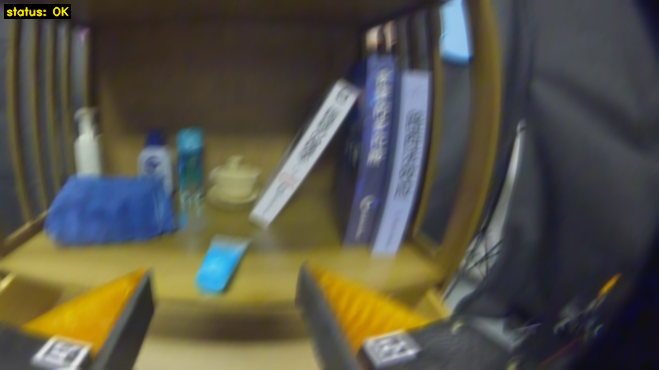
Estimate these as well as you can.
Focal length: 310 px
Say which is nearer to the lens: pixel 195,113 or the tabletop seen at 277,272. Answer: The tabletop seen at 277,272.
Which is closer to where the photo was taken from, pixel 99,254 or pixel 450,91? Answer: Pixel 99,254.
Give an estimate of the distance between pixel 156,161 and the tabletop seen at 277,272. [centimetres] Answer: 31.0cm.
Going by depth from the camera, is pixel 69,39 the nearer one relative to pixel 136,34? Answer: Yes.
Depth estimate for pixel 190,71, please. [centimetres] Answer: 47.1cm.
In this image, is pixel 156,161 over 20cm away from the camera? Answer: Yes.
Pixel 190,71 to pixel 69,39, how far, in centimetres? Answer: 23.1cm.
